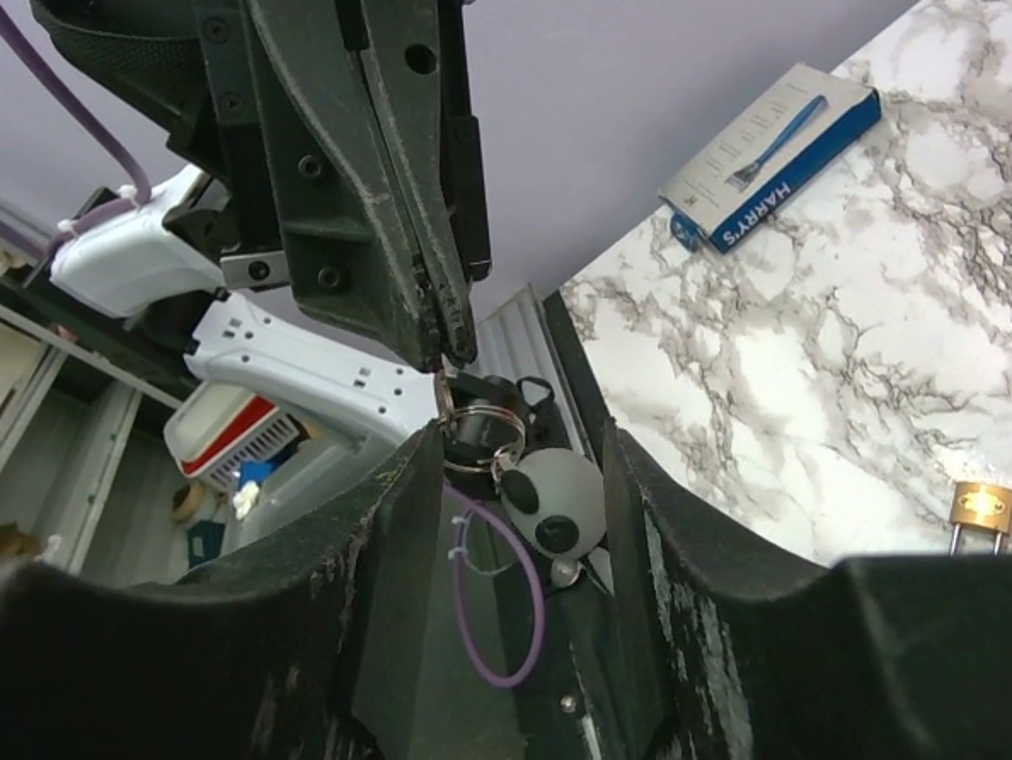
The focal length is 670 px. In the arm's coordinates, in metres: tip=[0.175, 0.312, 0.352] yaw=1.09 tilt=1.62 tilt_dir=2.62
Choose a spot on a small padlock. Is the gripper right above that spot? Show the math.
Small padlock: pixel (982, 505)
Spot straight below the gripper: (522, 443)
Offset right in the image ≈ 0.082 m
Offset up in the image ≈ 0.109 m, after correcting for the viewing angle (in raw pixels, the point is below the landing spot)
Image right, in the arm's axes = (cos(yaw), sin(yaw)) = (cos(1.09), sin(1.09)) = (0.462, 0.887)
Image up, in the arm's axes = (-sin(yaw), cos(yaw)) = (-0.887, 0.462)
Move = offset right × image right + offset up × image up = 0.082 × (0.462, 0.887) + 0.109 × (-0.887, 0.462) = (-0.059, 0.123) m
Goal = tip + move = (0.175, 0.312) + (-0.059, 0.123) = (0.116, 0.435) m
Length of the move = √((-0.059)² + 0.123²) = 0.136 m
Lined up (within 0.02 m)? 0.136 ≥ 0.02, so no
